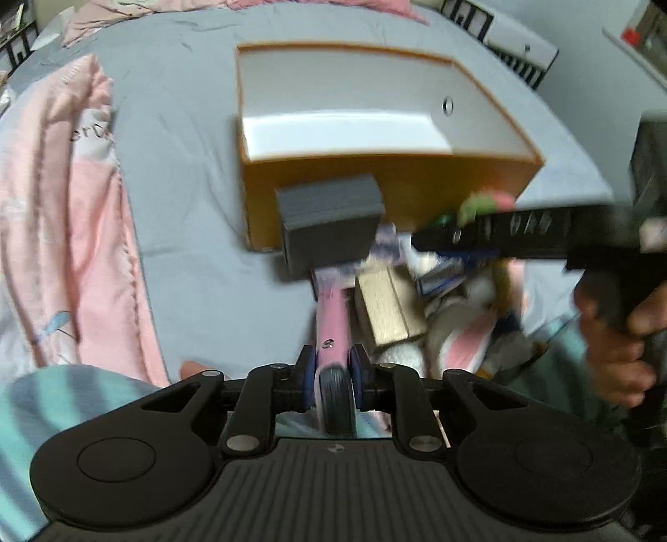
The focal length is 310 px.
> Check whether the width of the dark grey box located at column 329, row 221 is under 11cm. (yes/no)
yes
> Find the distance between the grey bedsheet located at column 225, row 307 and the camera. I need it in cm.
26.5cm
